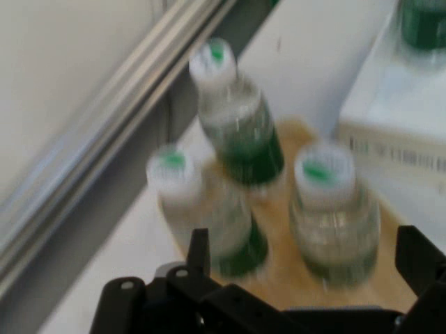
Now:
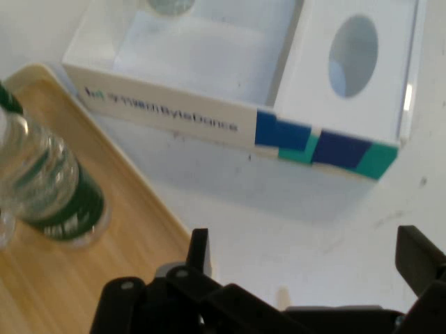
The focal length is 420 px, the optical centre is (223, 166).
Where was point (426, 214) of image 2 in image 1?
out of view
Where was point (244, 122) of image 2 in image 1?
out of view
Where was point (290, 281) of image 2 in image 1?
out of view
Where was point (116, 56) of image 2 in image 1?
[365, 106]
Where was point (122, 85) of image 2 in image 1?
[399, 136]
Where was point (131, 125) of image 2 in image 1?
[385, 177]
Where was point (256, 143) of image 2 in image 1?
out of view
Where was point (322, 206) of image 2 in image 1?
out of view
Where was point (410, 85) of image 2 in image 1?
out of view
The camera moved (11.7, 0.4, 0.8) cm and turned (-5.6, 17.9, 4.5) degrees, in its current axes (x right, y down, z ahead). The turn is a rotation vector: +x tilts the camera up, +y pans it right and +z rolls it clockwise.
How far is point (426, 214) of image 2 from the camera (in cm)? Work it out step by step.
Same point in image 1: out of view, so can't triangulate
Depth by eye ~ 38.2 cm
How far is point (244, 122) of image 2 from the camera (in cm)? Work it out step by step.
Same point in image 1: out of view, so can't triangulate
Depth by eye ~ 37.0 cm
